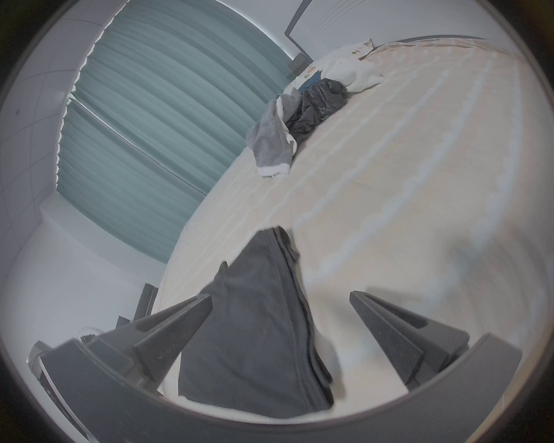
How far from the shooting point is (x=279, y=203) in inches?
10.49

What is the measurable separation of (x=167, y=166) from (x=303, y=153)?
171.9 cm

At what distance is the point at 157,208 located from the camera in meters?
1.619

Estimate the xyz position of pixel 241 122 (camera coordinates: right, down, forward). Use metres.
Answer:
(-0.341, -0.981, 1.294)

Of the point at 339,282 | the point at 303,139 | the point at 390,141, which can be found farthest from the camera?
the point at 303,139

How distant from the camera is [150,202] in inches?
60.66

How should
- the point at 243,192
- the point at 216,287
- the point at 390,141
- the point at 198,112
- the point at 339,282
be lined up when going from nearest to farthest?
the point at 339,282 → the point at 390,141 → the point at 216,287 → the point at 243,192 → the point at 198,112

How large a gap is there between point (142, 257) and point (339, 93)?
304.1cm

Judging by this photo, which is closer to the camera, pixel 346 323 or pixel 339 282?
pixel 346 323

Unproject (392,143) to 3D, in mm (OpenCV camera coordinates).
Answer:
(147, -100, 147)

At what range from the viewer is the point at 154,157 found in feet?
4.169

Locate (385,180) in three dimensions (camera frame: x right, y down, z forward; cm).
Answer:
(11.6, -4.5, 13.5)

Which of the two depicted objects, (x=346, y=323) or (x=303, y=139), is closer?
(x=346, y=323)

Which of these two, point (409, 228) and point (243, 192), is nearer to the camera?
point (409, 228)

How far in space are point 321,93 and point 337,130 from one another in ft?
0.446

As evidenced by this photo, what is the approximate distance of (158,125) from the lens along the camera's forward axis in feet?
3.585

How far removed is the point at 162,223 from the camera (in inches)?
69.35

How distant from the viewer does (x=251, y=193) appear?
1.327ft

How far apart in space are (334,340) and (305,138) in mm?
390

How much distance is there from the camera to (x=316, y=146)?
28.3 cm

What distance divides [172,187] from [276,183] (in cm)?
174.4

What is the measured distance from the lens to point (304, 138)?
33.7cm

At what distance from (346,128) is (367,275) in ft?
0.857
